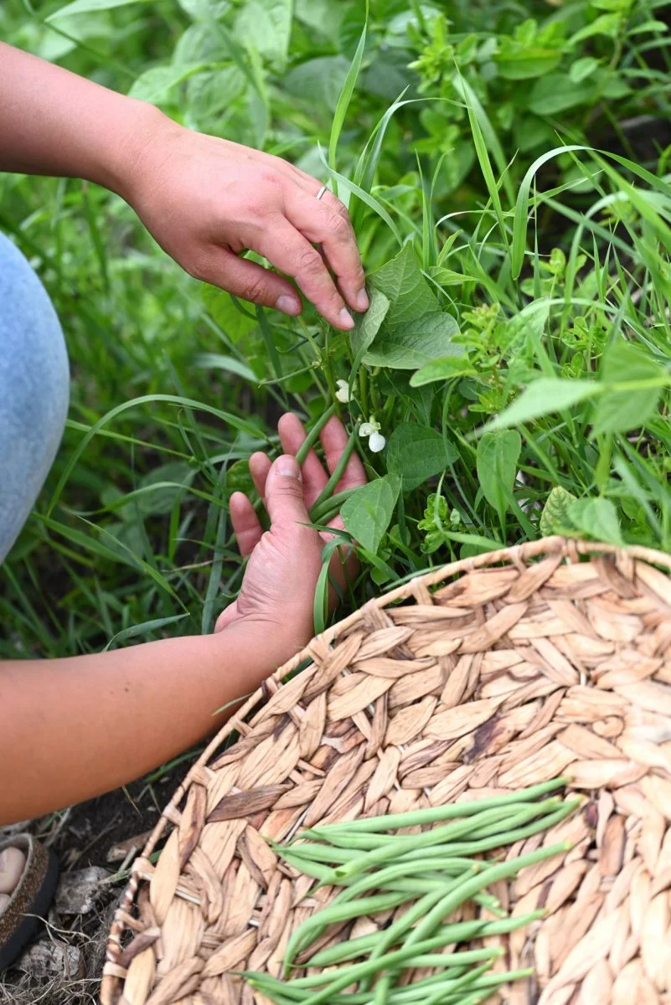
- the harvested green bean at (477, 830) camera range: 79.4 centimetres.
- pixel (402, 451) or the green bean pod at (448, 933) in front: The green bean pod at (448, 933).
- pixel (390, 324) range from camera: 87.3 centimetres.
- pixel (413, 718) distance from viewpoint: 83.4 centimetres.
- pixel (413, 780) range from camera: 82.7 centimetres.
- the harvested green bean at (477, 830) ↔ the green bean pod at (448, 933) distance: 5.4 centimetres.
